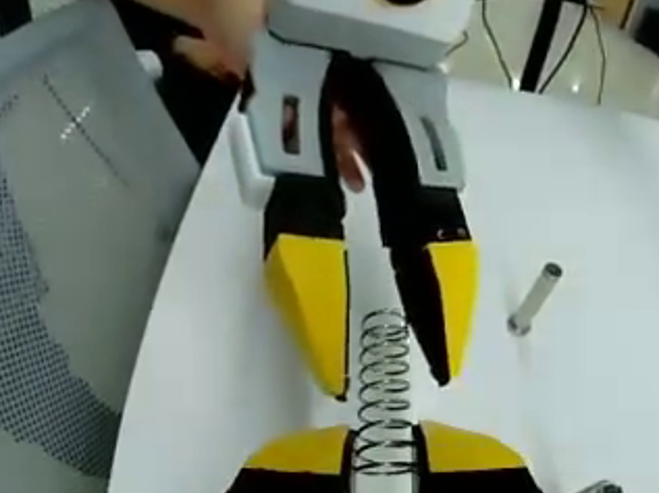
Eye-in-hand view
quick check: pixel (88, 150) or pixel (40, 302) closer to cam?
pixel (40, 302)

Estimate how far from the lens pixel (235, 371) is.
approx. 23.5 cm

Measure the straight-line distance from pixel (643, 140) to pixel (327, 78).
approx. 51.3 cm

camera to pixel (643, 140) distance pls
approx. 45.8 cm

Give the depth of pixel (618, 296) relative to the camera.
approx. 28.0 cm

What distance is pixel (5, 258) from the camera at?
approx. 20.1 cm

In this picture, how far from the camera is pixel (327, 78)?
approx. 15.9 cm

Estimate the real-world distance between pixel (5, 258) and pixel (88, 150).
approx. 9.5 cm

